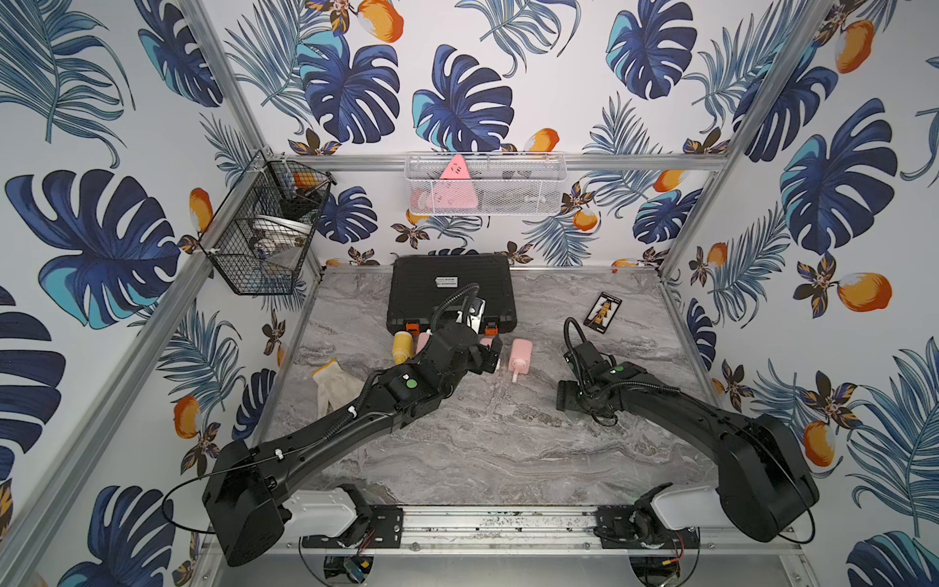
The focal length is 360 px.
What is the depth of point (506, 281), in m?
1.117
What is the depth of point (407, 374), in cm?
55.8
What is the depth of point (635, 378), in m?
0.622
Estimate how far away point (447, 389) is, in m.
0.590
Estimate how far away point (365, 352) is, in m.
1.037
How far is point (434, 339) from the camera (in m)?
0.549
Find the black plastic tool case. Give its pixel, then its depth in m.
(418, 283), 1.109 m
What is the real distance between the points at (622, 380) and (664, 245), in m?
0.779
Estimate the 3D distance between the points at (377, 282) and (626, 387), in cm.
85.3
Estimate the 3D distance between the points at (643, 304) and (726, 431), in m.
0.741
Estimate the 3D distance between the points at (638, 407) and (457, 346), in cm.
31.3
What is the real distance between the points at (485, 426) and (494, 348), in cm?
30.7
